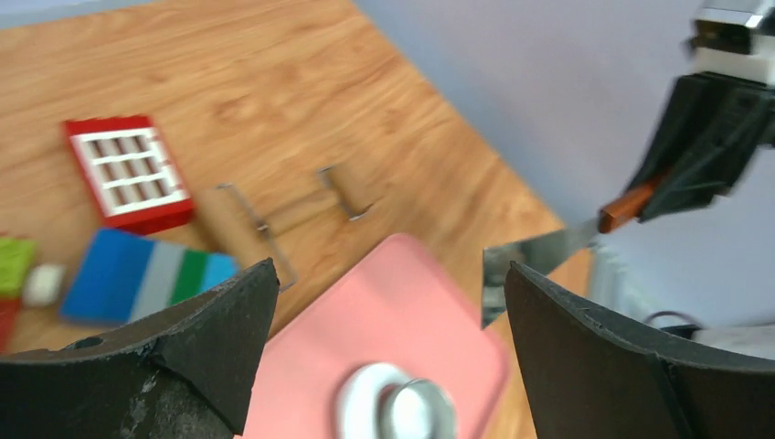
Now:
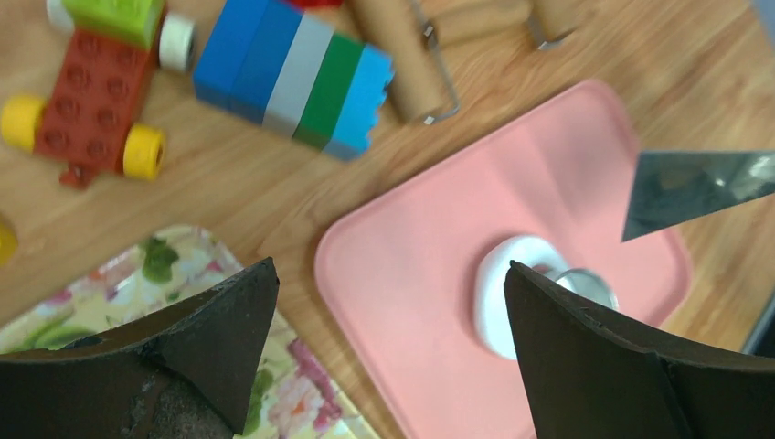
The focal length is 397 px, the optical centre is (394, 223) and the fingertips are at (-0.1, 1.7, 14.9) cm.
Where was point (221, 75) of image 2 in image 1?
[87, 301]
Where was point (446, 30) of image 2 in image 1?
[277, 223]
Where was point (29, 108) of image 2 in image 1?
out of view
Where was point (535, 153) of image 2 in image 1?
[367, 295]
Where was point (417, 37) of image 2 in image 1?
[253, 233]
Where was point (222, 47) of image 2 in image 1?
[89, 278]
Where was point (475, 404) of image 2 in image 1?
out of view
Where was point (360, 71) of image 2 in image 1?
[209, 272]
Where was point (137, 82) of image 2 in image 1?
[3, 323]
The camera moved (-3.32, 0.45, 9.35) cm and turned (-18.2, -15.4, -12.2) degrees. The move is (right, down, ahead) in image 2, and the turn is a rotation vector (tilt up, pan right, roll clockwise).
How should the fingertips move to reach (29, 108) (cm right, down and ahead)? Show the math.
Same point in image 1: out of view, so can't triangulate
Depth by eye: about 17.8 cm
Right of the camera: about -16.6 cm
Down from the camera: about -5.2 cm
Offset = (right, down, depth) - fingertips = (-16.6, -5.2, 17.8) - (-0.1, 1.7, 14.9) = (-16.5, -6.9, 2.9) cm
Between the fingers? no
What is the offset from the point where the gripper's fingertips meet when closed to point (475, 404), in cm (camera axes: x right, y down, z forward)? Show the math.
Same point in image 1: out of view, so can't triangulate
Depth by eye: about 28.0 cm
Right of the camera: about 5.8 cm
Down from the camera: about 12.9 cm
Offset = (right, down, depth) - fingertips = (5.8, 12.9, 28.0) - (-0.1, 1.7, 14.9) = (5.9, 11.2, 13.1) cm
Between the fingers? no
